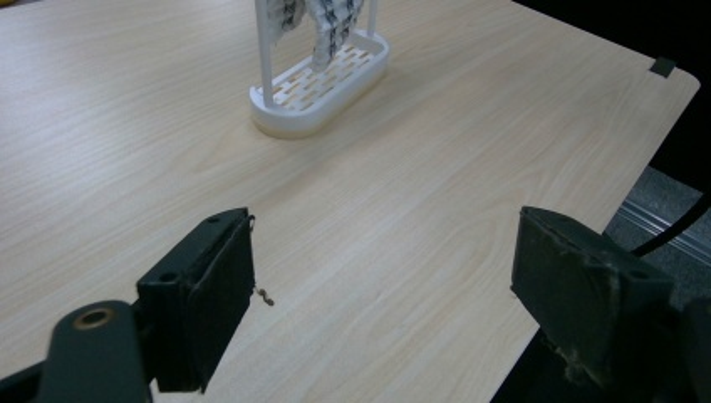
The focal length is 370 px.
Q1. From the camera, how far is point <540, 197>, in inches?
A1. about 11.3 in

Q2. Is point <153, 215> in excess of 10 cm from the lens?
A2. yes

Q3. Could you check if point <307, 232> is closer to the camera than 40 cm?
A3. yes

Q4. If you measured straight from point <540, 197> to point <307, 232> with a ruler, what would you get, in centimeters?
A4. about 18.5 cm

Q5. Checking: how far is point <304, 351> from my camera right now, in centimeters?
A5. about 19.7 cm

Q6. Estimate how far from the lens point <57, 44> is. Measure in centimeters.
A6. about 36.5 cm

